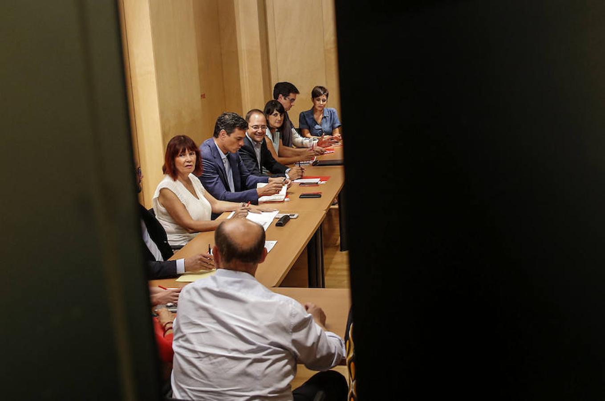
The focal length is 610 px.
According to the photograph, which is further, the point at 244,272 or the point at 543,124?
the point at 244,272

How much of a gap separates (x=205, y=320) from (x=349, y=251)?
1889mm

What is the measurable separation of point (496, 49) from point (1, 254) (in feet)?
0.83

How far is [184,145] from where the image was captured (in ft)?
11.7

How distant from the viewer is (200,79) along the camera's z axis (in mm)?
7281

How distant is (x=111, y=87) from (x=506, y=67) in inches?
7.5

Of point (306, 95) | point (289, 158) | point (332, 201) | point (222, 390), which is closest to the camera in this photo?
point (222, 390)

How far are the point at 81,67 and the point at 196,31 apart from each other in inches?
285

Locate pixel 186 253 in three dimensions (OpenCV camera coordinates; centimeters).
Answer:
(-61, 28, 319)

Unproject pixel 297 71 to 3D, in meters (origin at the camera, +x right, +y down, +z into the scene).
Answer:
(-0.07, -1.80, 8.50)

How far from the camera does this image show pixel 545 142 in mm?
303

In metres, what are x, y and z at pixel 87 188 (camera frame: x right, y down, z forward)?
(-0.10, -0.01, 0.28)

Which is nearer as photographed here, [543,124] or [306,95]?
[543,124]

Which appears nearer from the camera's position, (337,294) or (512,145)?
(512,145)

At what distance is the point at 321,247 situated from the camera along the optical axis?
165 inches

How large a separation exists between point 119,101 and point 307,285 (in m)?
3.81

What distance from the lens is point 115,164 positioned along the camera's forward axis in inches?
11.0

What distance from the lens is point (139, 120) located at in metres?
5.92

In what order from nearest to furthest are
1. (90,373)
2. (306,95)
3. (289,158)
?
1. (90,373)
2. (289,158)
3. (306,95)

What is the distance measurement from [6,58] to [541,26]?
0.25m

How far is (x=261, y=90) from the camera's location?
27.1ft

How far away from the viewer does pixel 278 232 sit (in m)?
3.52

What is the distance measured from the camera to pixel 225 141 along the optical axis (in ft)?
14.4
